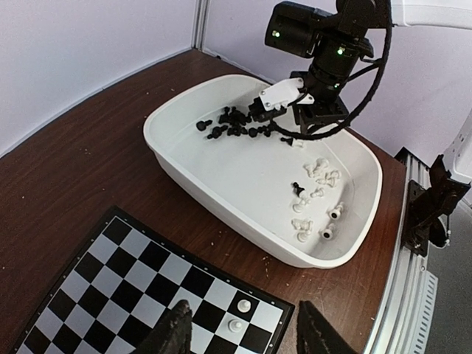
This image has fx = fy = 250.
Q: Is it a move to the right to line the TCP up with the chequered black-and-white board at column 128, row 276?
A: no
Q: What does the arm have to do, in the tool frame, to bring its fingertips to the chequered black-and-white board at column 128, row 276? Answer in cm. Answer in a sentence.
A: Measured from the fingertips in gripper coordinates, the chequered black-and-white board at column 128, row 276 lies 14.2 cm to the left, 12.6 cm down and 13.5 cm forward.
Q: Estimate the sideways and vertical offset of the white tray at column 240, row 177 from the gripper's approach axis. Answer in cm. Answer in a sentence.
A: The in-plane displacement from the gripper axis to the white tray at column 240, row 177 amounts to 0.8 cm to the left and 7.2 cm down.
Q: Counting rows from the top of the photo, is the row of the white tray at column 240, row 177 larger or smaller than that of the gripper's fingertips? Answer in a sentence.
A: The row number is smaller for the white tray at column 240, row 177.
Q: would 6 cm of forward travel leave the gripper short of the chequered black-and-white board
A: yes
